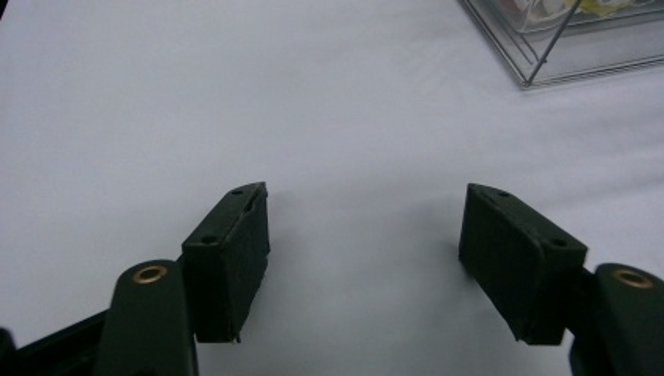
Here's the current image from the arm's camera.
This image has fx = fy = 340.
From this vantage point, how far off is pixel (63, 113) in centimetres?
14.3cm
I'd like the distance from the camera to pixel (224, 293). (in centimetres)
6.5cm
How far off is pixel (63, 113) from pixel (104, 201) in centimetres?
5.3cm
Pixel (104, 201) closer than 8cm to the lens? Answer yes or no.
no
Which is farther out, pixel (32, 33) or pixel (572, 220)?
pixel (32, 33)
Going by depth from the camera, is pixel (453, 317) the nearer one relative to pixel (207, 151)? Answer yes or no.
yes
